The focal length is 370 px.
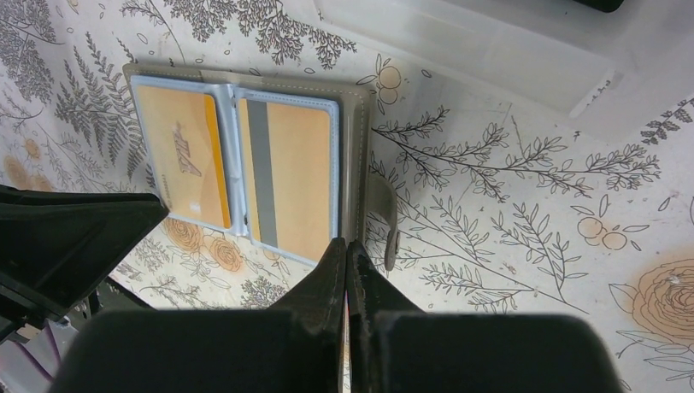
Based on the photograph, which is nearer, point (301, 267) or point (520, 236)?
point (520, 236)

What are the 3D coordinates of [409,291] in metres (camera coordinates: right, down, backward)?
(0.035, 0.053, -0.203)

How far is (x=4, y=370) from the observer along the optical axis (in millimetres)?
659

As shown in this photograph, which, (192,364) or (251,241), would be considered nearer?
(192,364)

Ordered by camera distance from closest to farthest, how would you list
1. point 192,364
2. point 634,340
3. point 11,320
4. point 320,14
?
point 192,364
point 320,14
point 634,340
point 11,320

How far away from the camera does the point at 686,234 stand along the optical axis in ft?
0.449

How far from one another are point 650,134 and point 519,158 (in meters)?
0.044

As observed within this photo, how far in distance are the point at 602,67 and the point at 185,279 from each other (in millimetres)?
299

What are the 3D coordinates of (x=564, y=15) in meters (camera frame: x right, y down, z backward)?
(0.075, -0.062, -0.126)

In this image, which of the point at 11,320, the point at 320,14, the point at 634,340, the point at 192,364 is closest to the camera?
the point at 192,364

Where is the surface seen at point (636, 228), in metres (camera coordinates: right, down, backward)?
(0.114, 0.013, -0.144)

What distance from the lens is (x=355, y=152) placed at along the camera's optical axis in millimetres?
178

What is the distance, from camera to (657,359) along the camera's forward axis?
0.159 metres

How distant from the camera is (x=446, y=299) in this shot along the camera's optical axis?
0.640 feet

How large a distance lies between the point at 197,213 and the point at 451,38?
0.188 metres

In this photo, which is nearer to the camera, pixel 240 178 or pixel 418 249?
pixel 418 249

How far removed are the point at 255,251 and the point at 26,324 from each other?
0.417 ft

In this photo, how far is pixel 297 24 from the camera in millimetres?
173

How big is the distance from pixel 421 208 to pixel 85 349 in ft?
0.528

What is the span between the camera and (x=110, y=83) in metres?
0.245

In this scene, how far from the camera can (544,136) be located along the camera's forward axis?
14.6cm

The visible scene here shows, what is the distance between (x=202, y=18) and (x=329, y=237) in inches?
5.22

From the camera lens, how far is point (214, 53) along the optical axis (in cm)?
19.9
